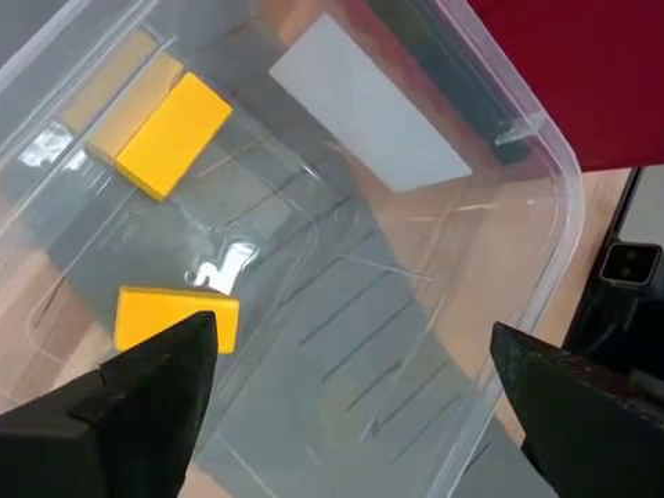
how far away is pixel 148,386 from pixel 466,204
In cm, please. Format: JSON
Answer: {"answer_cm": 21.5}
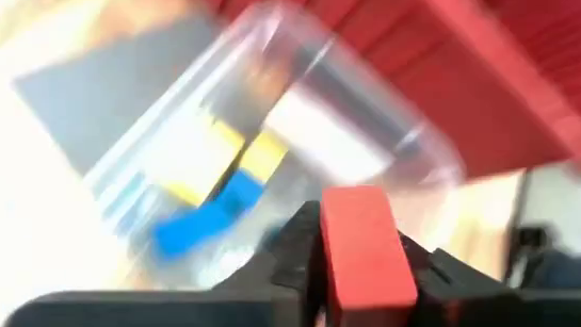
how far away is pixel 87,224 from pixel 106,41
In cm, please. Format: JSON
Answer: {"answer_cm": 16.4}
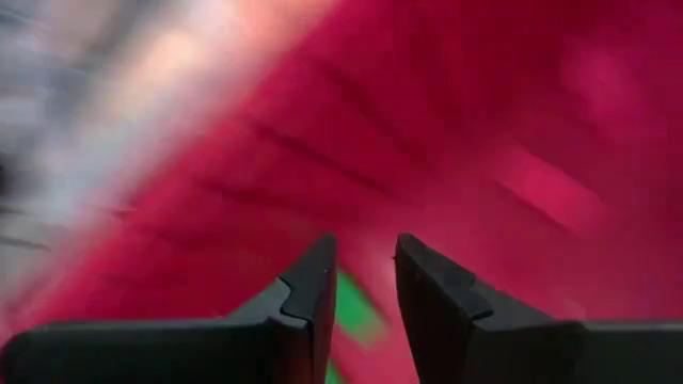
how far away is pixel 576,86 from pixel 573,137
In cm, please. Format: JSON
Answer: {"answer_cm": 3.6}
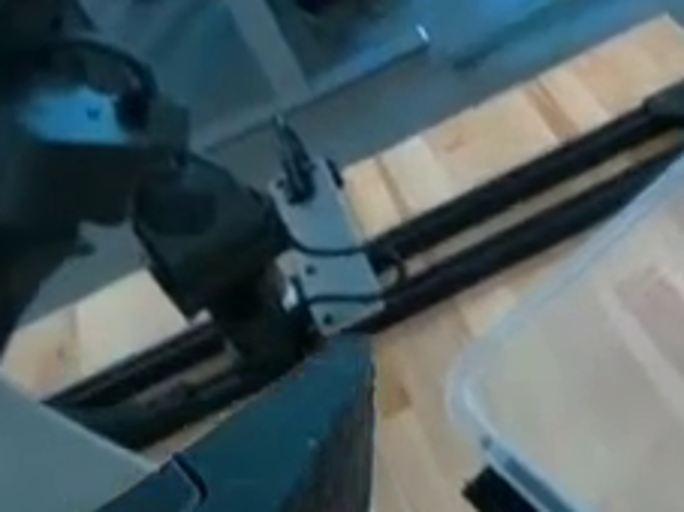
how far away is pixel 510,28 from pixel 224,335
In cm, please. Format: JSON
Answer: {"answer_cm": 187.6}
